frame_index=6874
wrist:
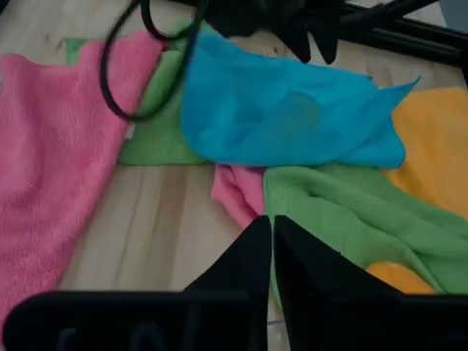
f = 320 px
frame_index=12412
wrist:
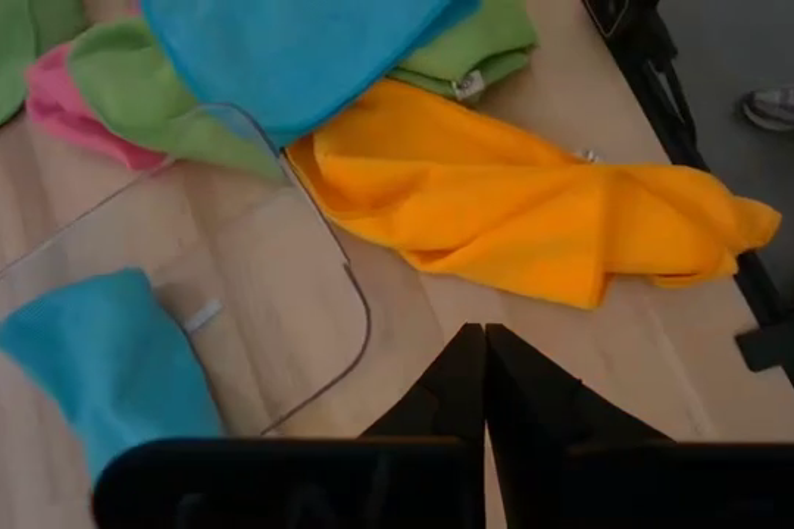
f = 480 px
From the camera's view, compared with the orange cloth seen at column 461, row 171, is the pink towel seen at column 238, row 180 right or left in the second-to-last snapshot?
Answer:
Left.
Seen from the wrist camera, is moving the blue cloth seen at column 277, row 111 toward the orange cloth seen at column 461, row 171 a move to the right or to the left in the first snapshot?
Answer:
Right.
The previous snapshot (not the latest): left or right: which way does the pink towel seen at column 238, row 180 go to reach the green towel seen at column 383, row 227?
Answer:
Right.
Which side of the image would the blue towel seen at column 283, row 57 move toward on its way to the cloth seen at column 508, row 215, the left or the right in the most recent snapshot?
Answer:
Right.
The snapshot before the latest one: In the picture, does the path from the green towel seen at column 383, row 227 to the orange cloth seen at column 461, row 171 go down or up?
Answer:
Up.
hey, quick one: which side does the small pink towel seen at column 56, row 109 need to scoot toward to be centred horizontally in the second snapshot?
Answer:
Right.
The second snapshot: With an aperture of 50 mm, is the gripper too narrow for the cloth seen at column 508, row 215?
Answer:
Yes.
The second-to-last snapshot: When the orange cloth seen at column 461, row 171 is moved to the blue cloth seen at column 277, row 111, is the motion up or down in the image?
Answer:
Up.
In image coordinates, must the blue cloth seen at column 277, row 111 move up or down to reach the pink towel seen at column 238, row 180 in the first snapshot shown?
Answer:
Down.
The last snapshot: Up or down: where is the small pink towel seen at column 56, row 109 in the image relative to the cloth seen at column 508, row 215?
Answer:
Up.
